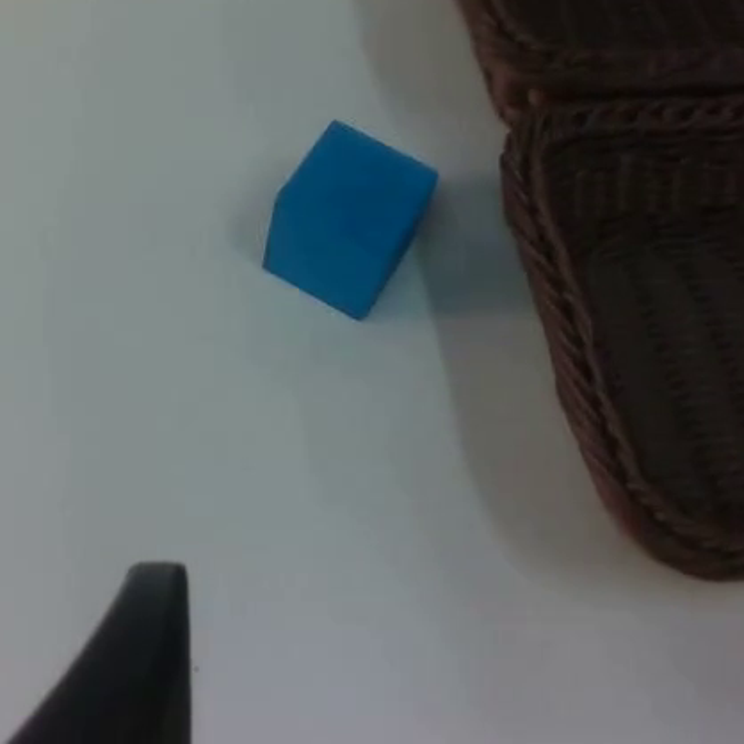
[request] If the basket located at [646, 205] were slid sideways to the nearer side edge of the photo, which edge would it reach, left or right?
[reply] Right
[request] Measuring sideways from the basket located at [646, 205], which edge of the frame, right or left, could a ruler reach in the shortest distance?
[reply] Right
